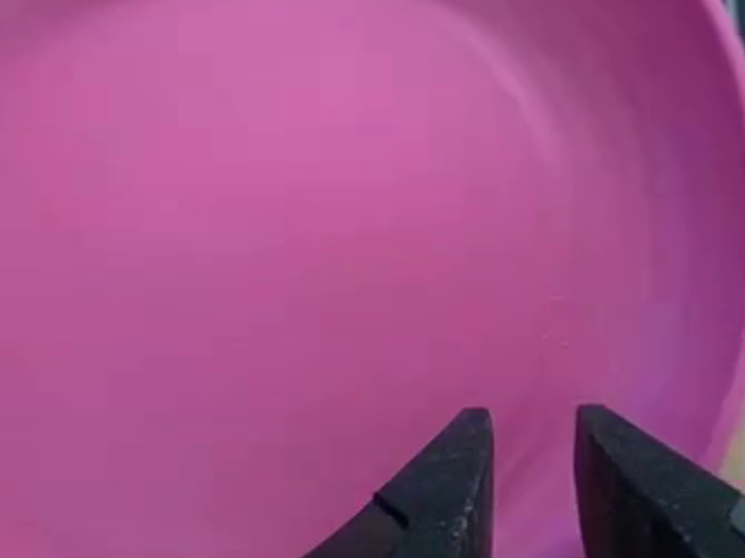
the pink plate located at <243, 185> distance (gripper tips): 0.098 m
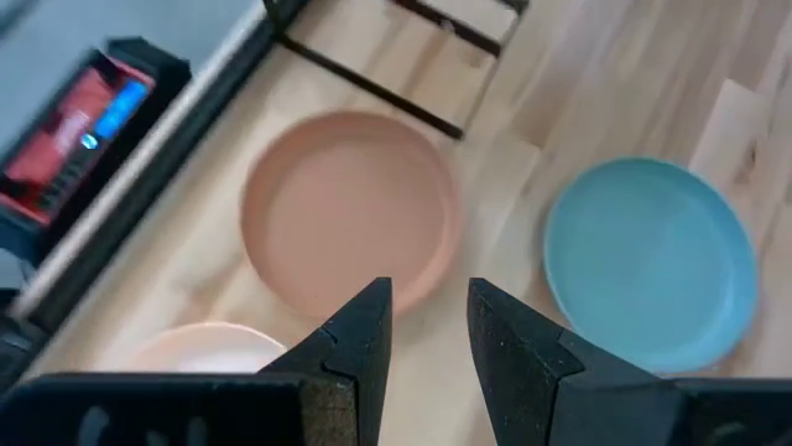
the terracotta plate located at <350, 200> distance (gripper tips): 0.260 m
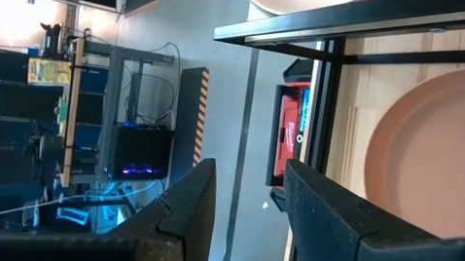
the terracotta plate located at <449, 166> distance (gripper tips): 0.247 m
